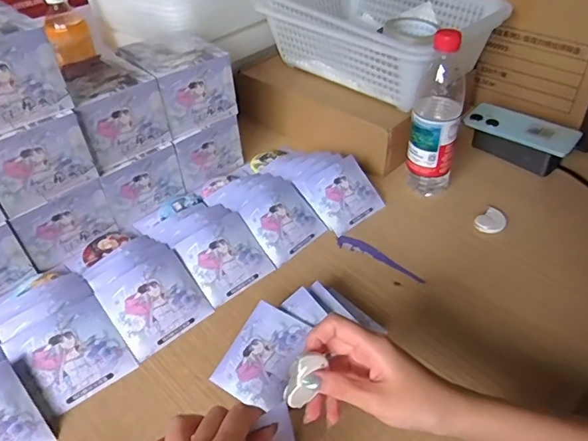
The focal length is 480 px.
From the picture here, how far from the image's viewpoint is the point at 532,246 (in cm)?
59.3

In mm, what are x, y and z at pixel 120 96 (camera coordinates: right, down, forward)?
(-200, -144, 573)

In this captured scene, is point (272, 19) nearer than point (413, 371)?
No

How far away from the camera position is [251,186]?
0.65 meters

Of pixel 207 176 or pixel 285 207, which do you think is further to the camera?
pixel 207 176

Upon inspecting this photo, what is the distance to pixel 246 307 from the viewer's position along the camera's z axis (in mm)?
550

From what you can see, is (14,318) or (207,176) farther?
(207,176)

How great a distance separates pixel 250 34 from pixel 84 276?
0.48m

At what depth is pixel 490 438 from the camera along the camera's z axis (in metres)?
0.35

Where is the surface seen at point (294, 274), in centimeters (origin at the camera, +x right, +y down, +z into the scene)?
(0.0, 6.6, 58.8)

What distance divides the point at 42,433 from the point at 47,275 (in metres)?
0.20

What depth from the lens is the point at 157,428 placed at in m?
0.46

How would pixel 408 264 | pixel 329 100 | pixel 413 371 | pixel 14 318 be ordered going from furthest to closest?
pixel 329 100, pixel 408 264, pixel 14 318, pixel 413 371

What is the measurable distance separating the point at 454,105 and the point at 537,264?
0.765ft

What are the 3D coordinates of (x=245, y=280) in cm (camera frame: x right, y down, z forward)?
(-5.6, 7.0, 57.1)

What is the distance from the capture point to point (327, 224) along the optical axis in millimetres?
635

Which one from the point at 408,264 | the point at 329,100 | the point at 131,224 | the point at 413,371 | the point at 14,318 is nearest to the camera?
the point at 413,371

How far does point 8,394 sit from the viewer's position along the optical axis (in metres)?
0.44

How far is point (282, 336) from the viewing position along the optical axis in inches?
18.99

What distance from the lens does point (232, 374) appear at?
47.8cm

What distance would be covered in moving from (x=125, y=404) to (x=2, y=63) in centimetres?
34.4

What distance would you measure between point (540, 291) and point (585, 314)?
0.05m

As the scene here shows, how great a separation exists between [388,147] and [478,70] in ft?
0.92
